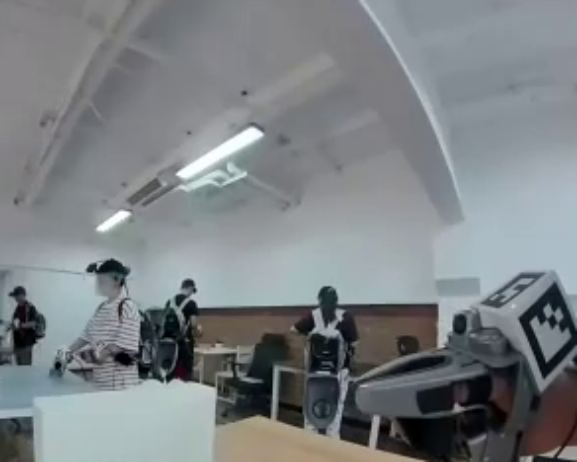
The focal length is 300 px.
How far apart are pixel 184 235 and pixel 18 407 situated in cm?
497.8

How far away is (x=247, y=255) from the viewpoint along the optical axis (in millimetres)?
4681

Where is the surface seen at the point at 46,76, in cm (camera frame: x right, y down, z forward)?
(-221.4, -180.9, 237.6)

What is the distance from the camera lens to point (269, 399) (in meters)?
3.608

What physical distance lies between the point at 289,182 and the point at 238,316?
2.143 m

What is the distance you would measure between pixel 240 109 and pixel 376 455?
315.4 centimetres

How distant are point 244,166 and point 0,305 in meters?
5.313

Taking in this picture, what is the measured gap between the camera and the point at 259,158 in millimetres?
3996

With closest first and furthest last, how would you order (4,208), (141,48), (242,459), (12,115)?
1. (242,459)
2. (141,48)
3. (12,115)
4. (4,208)

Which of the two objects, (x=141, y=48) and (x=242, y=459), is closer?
(x=242, y=459)

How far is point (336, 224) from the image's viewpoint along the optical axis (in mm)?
4008

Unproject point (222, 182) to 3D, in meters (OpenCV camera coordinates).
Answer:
(-0.740, -0.583, 3.557)

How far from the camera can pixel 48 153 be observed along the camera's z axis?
317.8 cm

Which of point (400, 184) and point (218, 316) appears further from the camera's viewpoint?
point (218, 316)

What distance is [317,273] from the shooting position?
157.40 inches

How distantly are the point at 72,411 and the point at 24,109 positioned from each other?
160.09 inches

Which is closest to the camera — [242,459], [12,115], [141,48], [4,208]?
[242,459]

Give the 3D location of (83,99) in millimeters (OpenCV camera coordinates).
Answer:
(-1903, -1500, 2596)

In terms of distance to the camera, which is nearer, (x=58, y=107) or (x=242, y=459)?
(x=242, y=459)

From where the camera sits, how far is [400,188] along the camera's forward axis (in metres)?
3.662

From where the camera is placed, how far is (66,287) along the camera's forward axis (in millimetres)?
4623

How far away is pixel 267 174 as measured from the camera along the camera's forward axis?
14.246 feet

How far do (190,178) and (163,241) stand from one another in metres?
2.983
